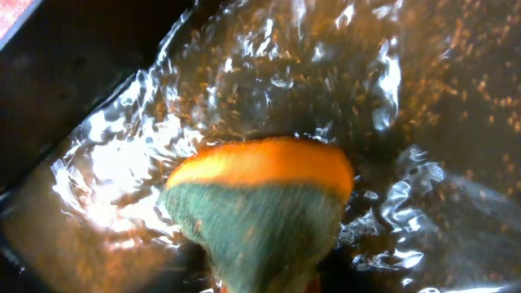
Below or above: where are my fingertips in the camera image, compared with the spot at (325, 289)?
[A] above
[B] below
[A]
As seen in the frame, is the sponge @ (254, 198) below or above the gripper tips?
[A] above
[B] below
[A]
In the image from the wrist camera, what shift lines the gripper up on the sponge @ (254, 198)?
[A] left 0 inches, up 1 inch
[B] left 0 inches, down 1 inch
[A]
